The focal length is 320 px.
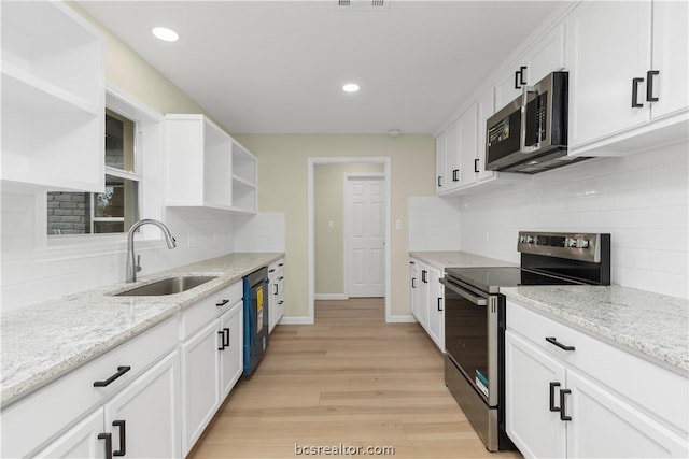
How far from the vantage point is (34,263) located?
1.44 meters

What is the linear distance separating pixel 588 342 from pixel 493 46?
1849 millimetres

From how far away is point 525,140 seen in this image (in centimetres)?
181

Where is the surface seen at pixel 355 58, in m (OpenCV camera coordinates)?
(0.08, -1.18, 2.23)

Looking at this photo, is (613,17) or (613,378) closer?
(613,378)

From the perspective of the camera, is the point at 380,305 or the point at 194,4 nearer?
the point at 194,4

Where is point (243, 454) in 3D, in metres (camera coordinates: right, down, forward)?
(-0.55, 1.24, 1.79)

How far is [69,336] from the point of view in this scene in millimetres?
1000

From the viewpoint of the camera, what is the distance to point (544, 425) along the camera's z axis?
1.38m

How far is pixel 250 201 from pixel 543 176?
3080 millimetres

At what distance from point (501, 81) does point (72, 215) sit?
9.38 feet

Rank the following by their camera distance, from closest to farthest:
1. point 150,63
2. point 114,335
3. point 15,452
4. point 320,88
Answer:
1. point 15,452
2. point 114,335
3. point 150,63
4. point 320,88

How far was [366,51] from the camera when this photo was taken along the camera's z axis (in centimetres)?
214

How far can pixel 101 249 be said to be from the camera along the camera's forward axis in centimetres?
185

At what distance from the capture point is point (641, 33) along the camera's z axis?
1.24m

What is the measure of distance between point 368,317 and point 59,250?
11.4 ft

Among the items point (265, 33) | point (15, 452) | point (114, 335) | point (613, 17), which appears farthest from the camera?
point (265, 33)

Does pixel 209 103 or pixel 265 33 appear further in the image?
pixel 209 103

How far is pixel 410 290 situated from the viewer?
13.5 feet

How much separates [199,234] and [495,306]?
2.60 metres

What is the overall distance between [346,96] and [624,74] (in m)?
2.02

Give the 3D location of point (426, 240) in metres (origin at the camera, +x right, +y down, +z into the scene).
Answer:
(1.05, 0.14, 4.12)

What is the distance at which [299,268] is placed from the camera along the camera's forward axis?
4.12 metres
